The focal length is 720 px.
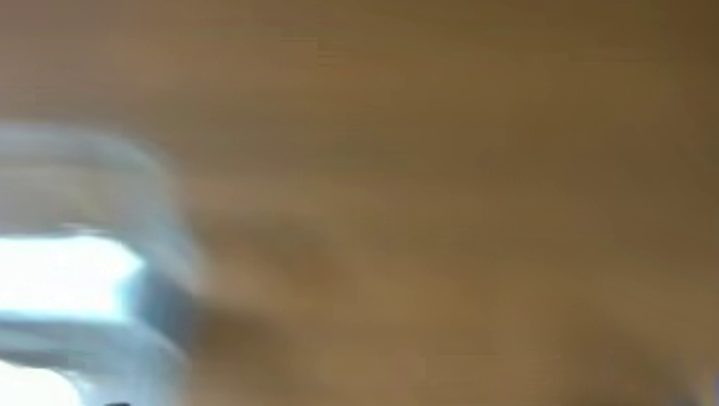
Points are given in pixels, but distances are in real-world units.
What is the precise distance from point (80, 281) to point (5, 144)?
0.112 m

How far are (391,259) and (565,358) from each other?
4.50 inches

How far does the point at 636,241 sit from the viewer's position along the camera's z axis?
413 millimetres

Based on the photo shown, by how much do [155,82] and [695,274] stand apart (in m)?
0.364

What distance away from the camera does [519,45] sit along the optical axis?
48.3 cm

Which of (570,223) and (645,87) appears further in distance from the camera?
(645,87)

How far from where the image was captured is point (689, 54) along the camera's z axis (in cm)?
46.8

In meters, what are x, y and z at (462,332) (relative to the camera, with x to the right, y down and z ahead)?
(0.059, 0.072, 0.400)

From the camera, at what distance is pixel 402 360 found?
0.396 metres

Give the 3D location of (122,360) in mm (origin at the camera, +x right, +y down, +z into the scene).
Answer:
(-125, 85, 412)

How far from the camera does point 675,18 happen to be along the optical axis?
0.483 m

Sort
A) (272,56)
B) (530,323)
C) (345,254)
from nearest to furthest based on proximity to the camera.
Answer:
(530,323)
(345,254)
(272,56)

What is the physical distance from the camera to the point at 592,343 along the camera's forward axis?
0.389 meters

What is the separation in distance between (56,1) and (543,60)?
0.344 meters

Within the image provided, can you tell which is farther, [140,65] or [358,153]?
[140,65]

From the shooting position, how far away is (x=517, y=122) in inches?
17.95

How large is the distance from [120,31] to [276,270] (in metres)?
0.214

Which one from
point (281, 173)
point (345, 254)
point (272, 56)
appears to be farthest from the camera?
point (272, 56)

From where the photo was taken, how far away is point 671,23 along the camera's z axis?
48.1cm

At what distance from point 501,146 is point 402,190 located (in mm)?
70

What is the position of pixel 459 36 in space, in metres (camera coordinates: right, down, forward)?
(0.071, -0.116, 0.491)

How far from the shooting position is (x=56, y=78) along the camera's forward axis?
0.502m

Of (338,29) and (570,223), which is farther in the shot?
(338,29)
